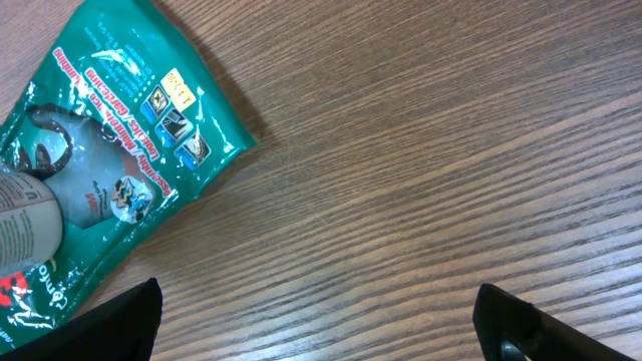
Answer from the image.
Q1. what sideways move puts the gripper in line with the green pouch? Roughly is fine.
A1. left by 0.12 m

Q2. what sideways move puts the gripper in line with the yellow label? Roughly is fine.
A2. left by 0.08 m

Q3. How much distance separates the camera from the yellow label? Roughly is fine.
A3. about 0.18 m

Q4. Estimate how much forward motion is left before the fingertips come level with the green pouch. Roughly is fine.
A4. about 0.11 m

